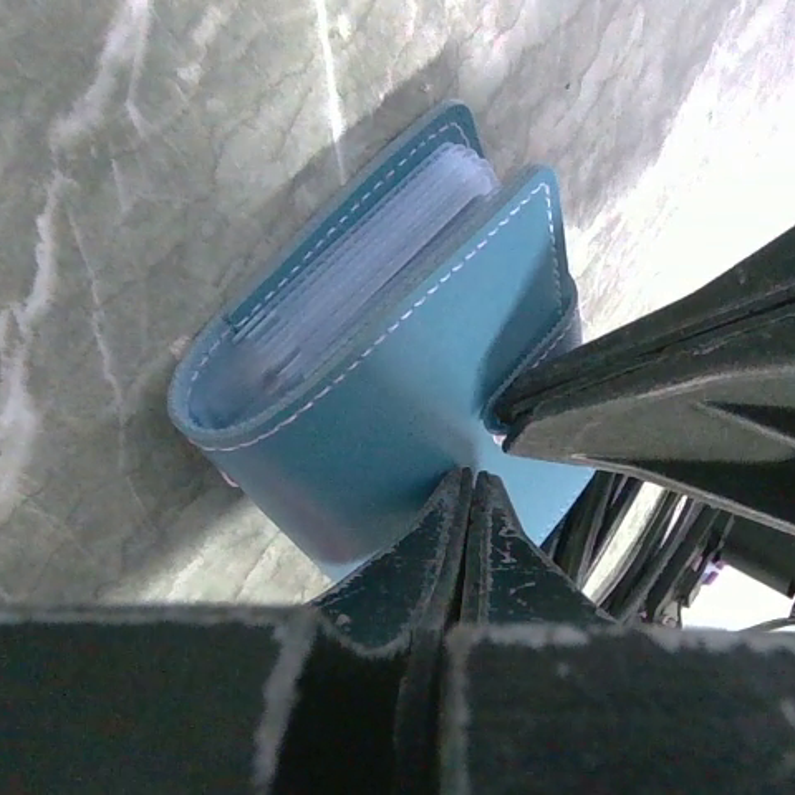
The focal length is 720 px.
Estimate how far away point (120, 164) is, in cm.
9.1
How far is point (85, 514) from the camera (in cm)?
10.8
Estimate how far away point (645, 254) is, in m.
0.233
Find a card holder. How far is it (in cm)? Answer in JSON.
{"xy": [338, 381], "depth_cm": 10.7}
